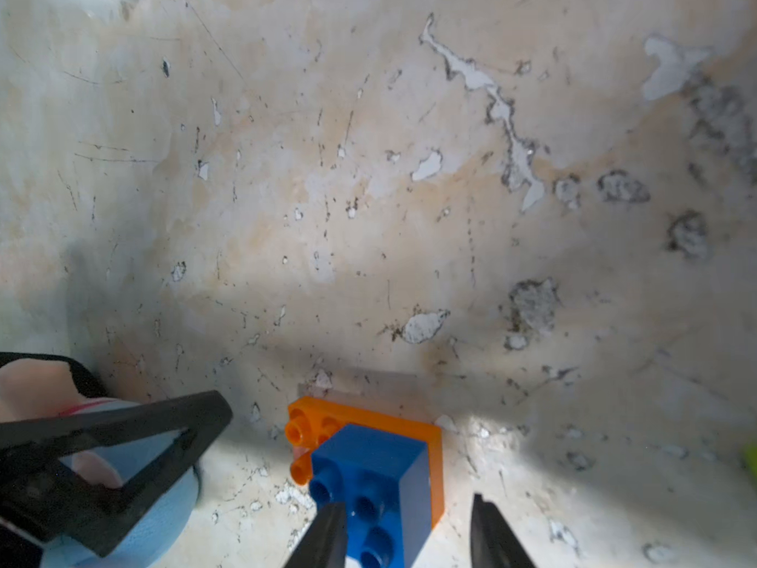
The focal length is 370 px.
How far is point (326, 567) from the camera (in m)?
0.077
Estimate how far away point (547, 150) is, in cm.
9.2
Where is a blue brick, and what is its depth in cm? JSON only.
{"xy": [371, 466], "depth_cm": 10.2}
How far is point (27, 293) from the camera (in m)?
0.307
